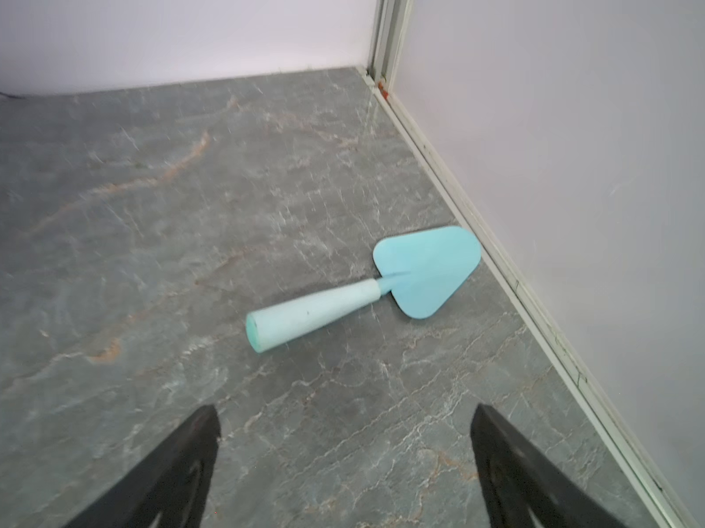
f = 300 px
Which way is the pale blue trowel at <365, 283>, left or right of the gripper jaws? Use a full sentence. Compared with the jaws, the pale blue trowel at <365, 283> is off to the right.
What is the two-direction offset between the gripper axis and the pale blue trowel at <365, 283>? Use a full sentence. Aligning the claw with the pale blue trowel at <365, 283> in the end effector's frame takes 17 mm right and 37 mm down.
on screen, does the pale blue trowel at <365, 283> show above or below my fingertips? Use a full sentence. The pale blue trowel at <365, 283> appears above the fingertips in the frame.
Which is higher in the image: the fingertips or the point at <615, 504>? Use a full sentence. The fingertips are higher in the image.
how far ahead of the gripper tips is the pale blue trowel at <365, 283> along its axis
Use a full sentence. Moving straight along its axis, the tool tip reaches the level of the pale blue trowel at <365, 283> after 144 mm.
